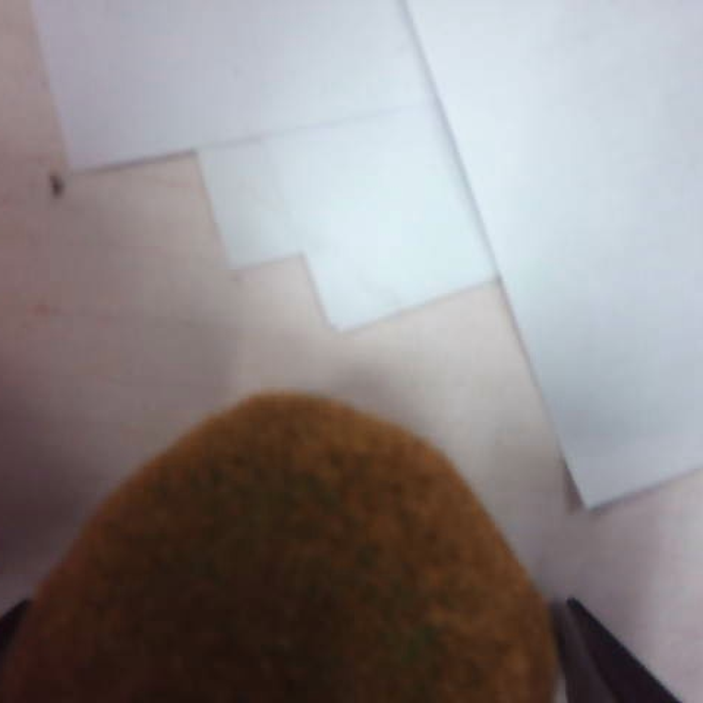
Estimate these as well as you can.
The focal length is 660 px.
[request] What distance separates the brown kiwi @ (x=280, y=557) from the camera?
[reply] 95 mm
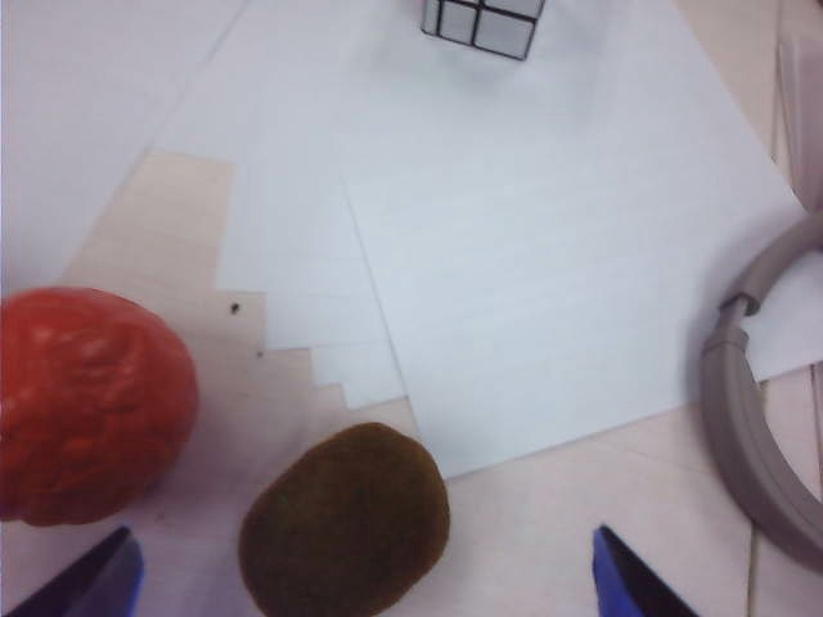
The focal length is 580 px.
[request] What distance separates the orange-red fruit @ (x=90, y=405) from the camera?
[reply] 163 mm
